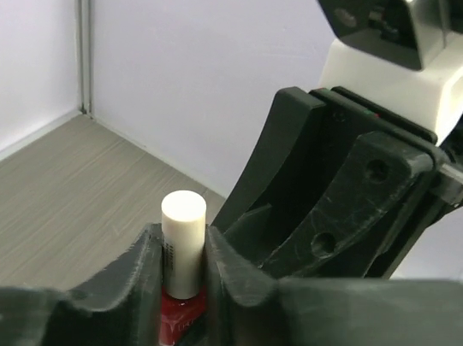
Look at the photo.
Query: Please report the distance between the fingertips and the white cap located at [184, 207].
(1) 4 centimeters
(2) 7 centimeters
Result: 1
